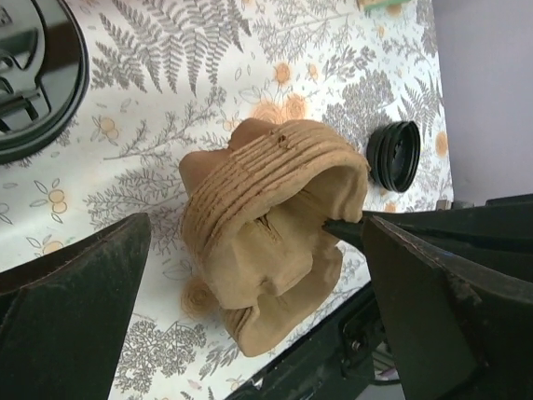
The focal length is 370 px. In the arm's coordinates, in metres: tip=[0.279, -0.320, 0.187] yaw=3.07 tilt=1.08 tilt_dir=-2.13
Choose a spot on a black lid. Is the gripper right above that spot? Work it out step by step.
Black lid: pixel (28, 55)
Spot straight below the gripper: (235, 221)
Error right in the picture ≈ -0.073 m
Error up in the picture ≈ 0.069 m
Picture right, in the arm's axes = (cos(yaw), sin(yaw)) = (cos(3.07), sin(3.07)) = (-0.997, 0.072)
Picture up, in the arm's axes = (-sin(yaw), cos(yaw)) = (-0.072, -0.997)
Move = error right × picture right + error up × picture up = -0.073 × (-0.997, 0.072) + 0.069 × (-0.072, -0.997) = (0.068, -0.074) m
Goal = tip + move = (0.279, -0.320) + (0.068, -0.074) = (0.347, -0.394) m
Length of the move = √(0.068² + (-0.074)²) = 0.100 m
Lined up (within 0.02 m)? 0.100 ≥ 0.02, so no
